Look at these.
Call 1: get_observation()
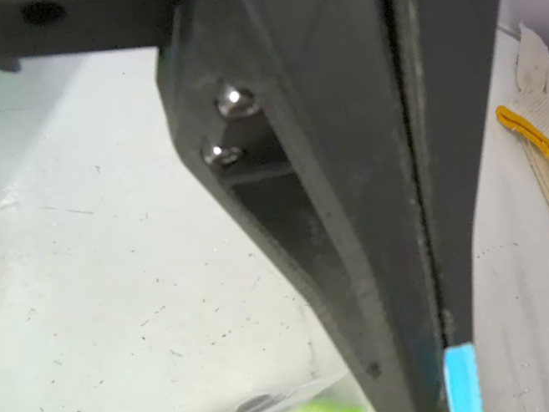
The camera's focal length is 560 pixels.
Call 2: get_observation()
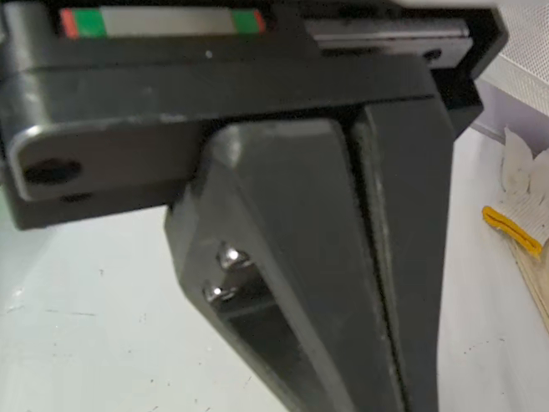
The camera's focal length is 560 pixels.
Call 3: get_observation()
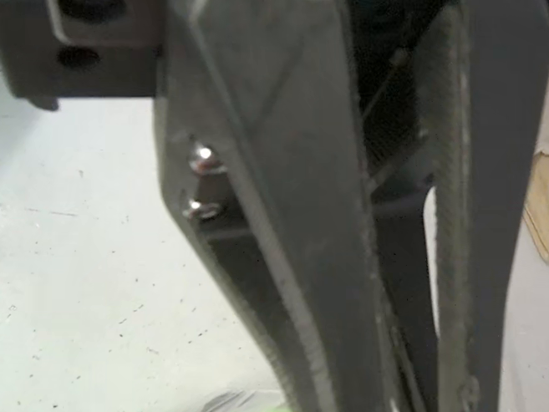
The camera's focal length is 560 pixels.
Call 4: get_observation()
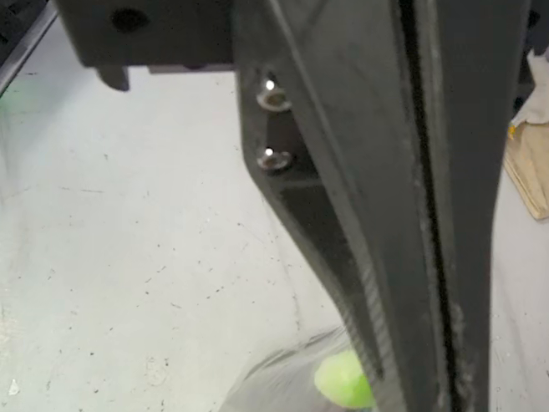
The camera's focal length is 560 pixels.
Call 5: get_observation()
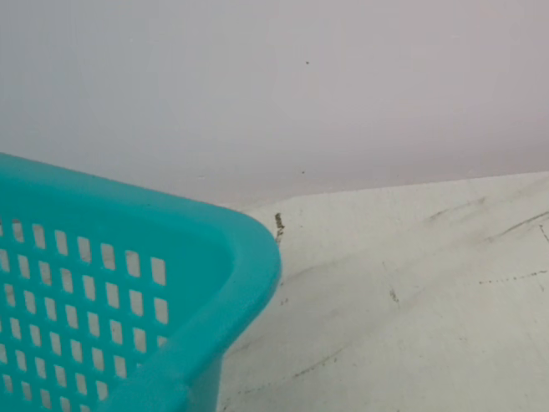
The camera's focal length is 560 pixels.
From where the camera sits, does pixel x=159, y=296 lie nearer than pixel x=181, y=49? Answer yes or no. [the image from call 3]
No
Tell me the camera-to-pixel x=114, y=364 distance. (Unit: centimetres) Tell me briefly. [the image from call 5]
The depth is 23.0 cm.
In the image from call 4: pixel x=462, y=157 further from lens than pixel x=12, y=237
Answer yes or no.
No
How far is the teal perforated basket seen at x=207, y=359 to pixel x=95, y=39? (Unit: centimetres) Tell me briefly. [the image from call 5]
They're about 30.9 cm apart.
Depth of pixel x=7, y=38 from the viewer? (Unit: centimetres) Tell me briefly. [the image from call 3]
10.8 cm from the camera.
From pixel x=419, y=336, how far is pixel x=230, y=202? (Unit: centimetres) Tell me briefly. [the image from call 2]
Roughly 4.2 cm in a straight line.
